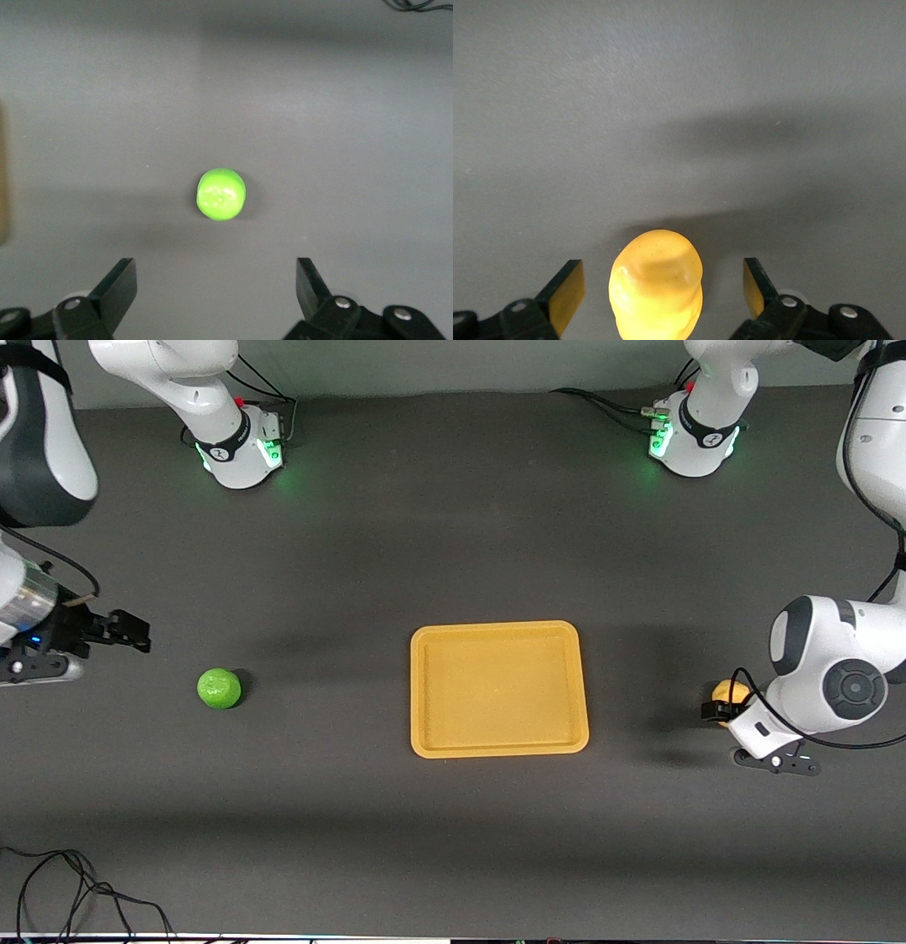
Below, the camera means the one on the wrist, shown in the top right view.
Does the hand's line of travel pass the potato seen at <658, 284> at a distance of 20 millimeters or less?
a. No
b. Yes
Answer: b
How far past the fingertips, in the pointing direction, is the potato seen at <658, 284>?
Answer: 0.6 centimeters
